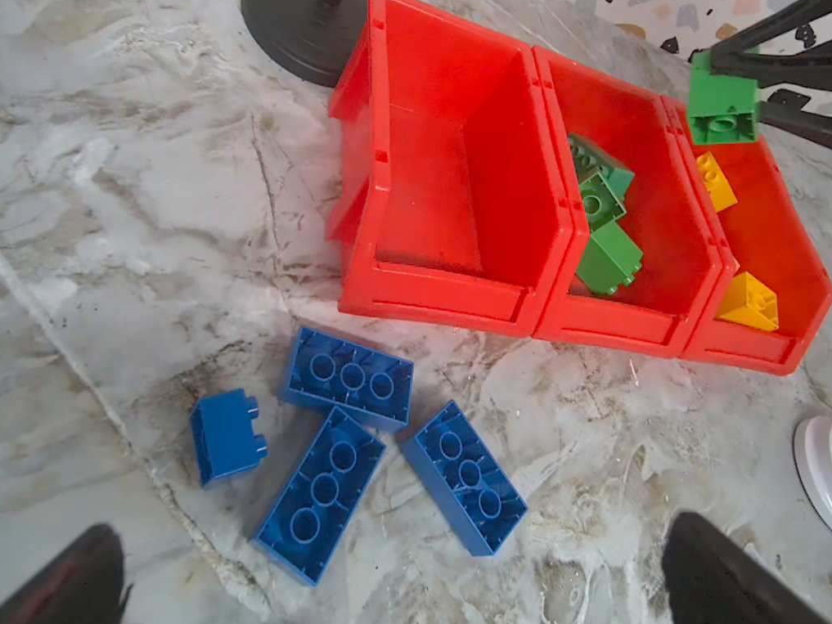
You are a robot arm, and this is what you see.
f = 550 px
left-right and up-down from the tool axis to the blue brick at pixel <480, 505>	Right 4.8 cm; down 15.1 cm
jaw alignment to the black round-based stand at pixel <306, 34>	Left 5.3 cm; up 3.8 cm
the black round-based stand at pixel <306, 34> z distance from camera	37.5 cm
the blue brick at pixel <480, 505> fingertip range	20.8 cm
